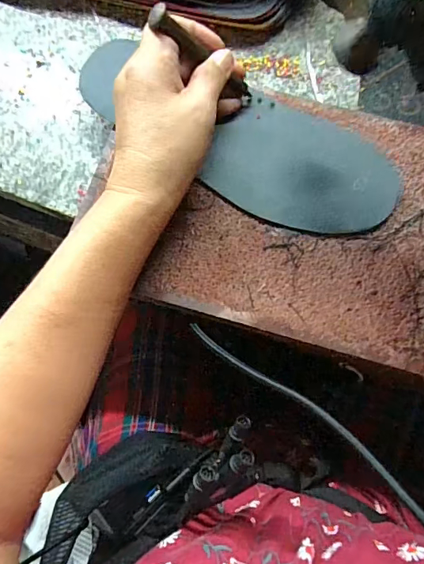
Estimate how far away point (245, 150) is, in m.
0.316
